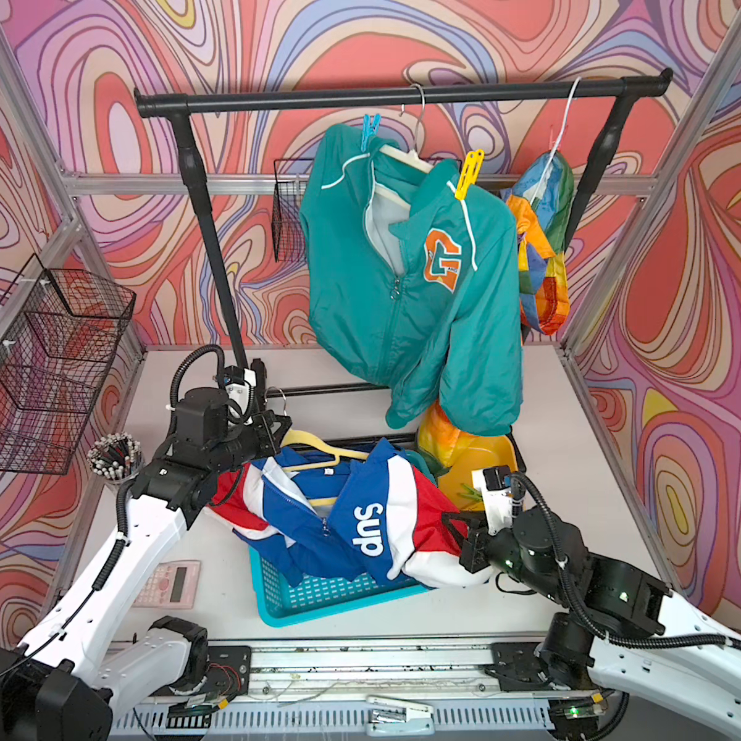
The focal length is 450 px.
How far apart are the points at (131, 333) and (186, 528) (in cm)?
80.5
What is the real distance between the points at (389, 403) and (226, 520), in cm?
35.7
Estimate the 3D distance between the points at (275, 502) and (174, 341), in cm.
69.0
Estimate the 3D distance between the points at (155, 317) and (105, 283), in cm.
34.9
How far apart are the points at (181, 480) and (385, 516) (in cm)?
35.4
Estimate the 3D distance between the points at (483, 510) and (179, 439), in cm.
42.5
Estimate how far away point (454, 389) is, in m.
0.673
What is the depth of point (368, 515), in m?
0.756
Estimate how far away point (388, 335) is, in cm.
81.6
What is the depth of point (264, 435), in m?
0.669
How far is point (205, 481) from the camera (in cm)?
55.6
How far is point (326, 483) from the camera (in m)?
0.784
